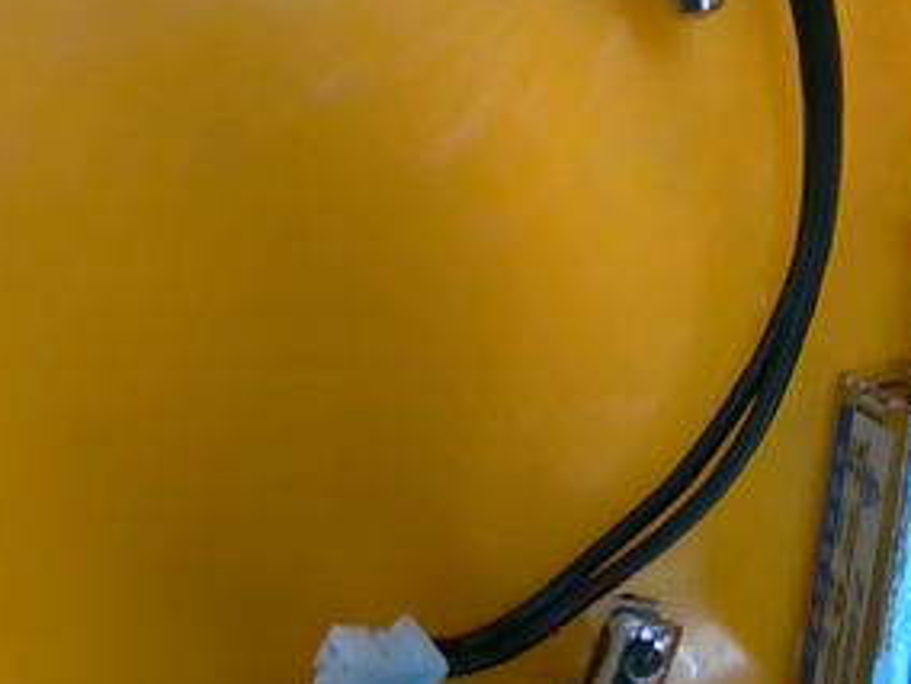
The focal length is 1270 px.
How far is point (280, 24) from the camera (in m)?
0.090
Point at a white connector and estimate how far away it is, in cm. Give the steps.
Position in the image: (408, 666)
Edge pixels: (315, 663), (444, 663)
Size in the image = 444 - 315 = 129 px
Actual size ≈ 1.1 cm
Distance from the camera = focal length × actual size / size in the image = 1270 × 1.1 / 129 = 10.8 cm
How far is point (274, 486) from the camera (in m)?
0.099
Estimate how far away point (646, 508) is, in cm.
10.2
